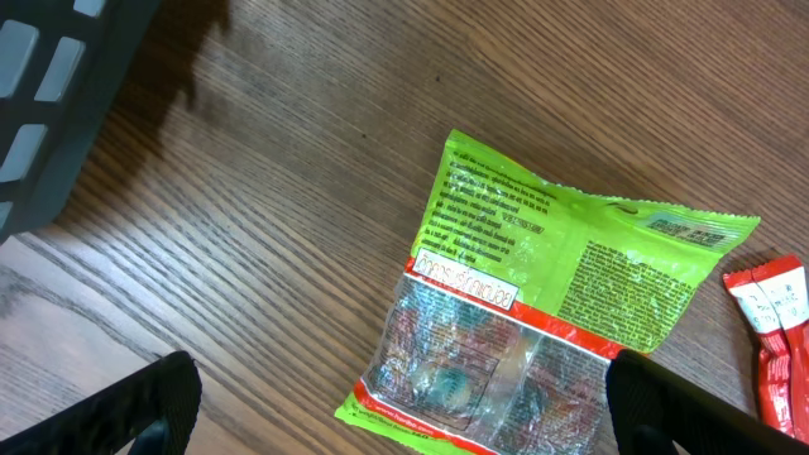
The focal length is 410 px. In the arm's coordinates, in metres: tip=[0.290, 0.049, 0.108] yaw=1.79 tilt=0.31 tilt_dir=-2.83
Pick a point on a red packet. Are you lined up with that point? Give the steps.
Red packet: at (779, 277)
Where the gripper would land: (411, 267)
Gap right in the picture ≈ 0.184 m
Gap up in the picture ≈ -0.004 m
Picture right, in the arm's axes = (cos(yaw), sin(yaw)) = (cos(1.79), sin(1.79)) = (-0.217, 0.976)
Picture up, in the arm's axes = (-sin(yaw), cos(yaw)) = (-0.976, -0.217)
Move = gap right × picture right + gap up × picture up = 0.184 × (-0.217, 0.976) + (-0.004) × (-0.976, -0.217) = (-0.036, 0.180) m
Goal = tip + move = (0.290, 0.049) + (-0.036, 0.180) = (0.254, 0.229) m
Distance to move = √((-0.036)² + 0.180²) = 0.184 m
Lined up (within 0.02 m)? 0.184 ≥ 0.02, so no
